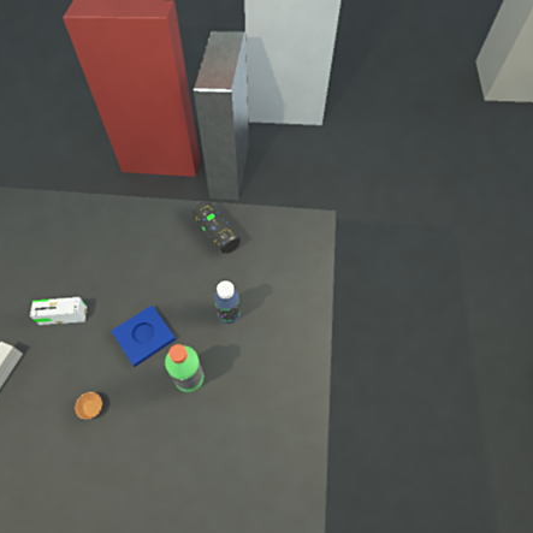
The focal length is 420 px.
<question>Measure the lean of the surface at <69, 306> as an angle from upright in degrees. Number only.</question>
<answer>89</answer>
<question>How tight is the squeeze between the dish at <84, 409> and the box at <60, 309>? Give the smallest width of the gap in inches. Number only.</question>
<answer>6.5</answer>
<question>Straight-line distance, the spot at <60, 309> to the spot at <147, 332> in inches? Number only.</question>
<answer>7.3</answer>
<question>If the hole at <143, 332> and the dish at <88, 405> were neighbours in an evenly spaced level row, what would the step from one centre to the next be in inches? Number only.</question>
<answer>6.8</answer>
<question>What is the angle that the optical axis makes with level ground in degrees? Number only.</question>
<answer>57</answer>
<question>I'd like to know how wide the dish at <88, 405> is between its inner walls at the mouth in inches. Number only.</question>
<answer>1.9</answer>
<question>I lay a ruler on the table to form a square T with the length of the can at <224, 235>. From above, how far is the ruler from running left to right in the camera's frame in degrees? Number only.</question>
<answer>37</answer>
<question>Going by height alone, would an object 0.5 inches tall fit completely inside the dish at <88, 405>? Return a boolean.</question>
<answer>True</answer>
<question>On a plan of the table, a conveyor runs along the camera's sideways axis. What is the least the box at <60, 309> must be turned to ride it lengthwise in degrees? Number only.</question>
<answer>5</answer>
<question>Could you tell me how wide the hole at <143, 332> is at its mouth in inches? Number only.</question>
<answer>1.8</answer>
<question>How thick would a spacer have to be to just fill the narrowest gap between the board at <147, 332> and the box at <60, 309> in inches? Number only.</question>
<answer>2.8</answer>
